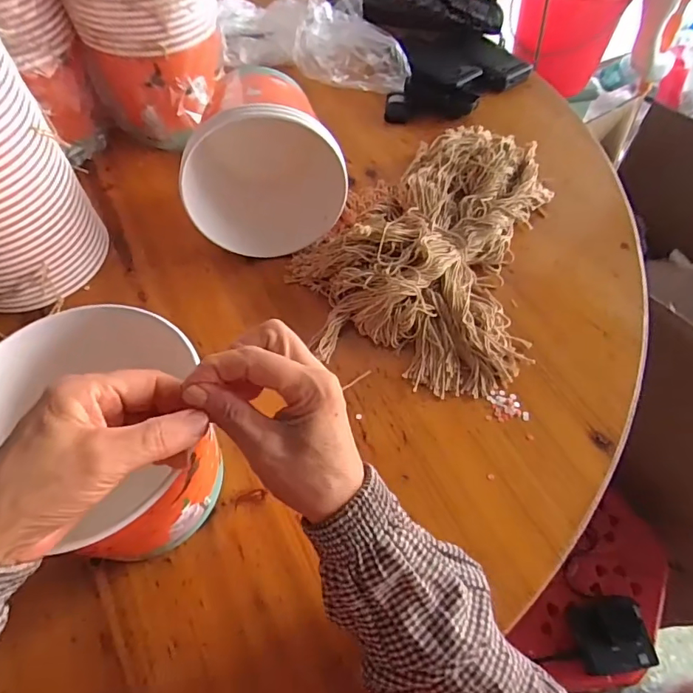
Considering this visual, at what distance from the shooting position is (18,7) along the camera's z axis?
484 mm

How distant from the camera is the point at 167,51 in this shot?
0.546 metres

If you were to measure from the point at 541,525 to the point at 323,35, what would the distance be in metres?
0.729

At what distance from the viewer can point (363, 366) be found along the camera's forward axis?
1.570ft

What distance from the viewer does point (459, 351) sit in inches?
18.68

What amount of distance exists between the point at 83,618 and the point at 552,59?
1.731 metres

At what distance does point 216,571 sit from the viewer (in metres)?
0.376

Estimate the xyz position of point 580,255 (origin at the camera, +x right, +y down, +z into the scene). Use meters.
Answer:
(0.276, -0.107, 0.568)

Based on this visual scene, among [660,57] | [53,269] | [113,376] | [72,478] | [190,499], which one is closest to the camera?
[72,478]

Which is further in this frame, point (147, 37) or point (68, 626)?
point (147, 37)

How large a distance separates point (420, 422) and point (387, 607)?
7.66 inches

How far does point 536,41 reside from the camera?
4.294ft

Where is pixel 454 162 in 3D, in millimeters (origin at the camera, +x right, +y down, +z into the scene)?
(129, -219, 574)

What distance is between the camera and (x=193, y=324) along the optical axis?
1.683 feet

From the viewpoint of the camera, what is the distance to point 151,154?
669 millimetres

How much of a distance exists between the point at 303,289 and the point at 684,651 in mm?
1091

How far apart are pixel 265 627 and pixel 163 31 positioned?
59.6 centimetres

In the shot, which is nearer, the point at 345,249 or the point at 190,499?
the point at 190,499

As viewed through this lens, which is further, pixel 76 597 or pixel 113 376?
pixel 76 597

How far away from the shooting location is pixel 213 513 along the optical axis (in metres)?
0.400

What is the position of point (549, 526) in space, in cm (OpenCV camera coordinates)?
(16.7, 14.8, 39.6)

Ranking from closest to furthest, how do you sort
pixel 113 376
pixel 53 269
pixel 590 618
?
1. pixel 113 376
2. pixel 53 269
3. pixel 590 618

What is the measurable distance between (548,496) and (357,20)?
0.733 metres
